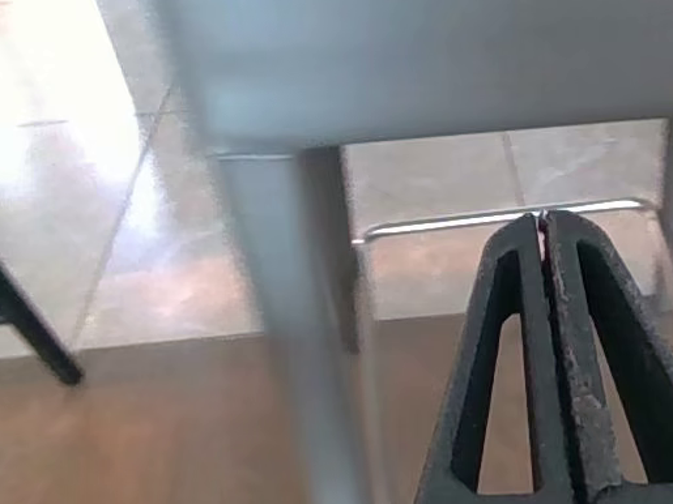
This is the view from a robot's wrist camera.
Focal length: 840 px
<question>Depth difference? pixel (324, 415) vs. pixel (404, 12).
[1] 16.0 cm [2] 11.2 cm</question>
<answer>[1]</answer>
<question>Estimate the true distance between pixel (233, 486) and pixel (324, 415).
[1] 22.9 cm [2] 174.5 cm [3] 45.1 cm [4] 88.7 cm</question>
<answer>[3]</answer>
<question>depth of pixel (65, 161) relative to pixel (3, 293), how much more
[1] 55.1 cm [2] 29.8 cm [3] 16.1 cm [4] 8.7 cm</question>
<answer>[1]</answer>
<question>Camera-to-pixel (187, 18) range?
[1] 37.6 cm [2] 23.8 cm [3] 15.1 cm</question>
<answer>[1]</answer>
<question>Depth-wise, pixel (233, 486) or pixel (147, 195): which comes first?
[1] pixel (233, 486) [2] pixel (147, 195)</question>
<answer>[1]</answer>
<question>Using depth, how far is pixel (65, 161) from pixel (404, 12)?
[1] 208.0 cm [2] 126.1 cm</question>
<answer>[2]</answer>
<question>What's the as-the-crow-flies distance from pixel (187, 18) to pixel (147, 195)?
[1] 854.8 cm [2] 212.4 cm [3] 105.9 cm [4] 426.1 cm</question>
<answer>[3]</answer>
